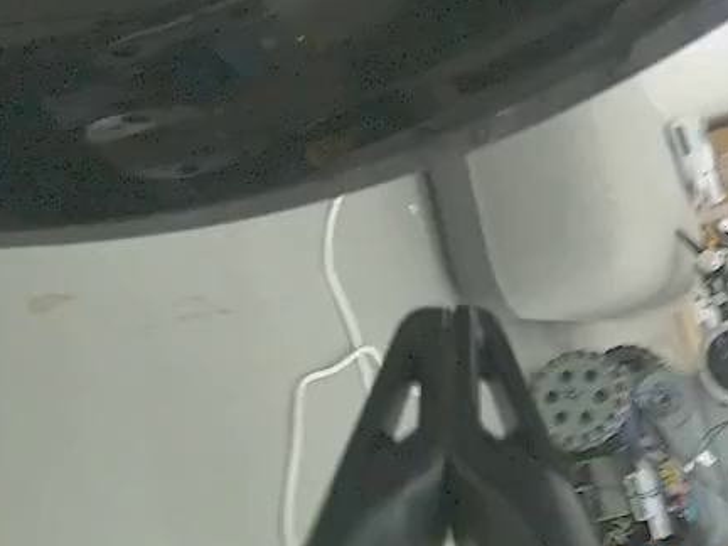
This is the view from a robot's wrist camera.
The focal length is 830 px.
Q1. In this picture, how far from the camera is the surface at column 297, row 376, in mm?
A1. 1025 mm

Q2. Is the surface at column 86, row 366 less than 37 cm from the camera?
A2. No

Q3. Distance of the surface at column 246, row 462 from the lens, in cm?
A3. 90.1 cm

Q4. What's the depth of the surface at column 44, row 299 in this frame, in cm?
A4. 71.9 cm

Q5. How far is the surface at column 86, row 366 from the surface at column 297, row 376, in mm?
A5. 327 mm

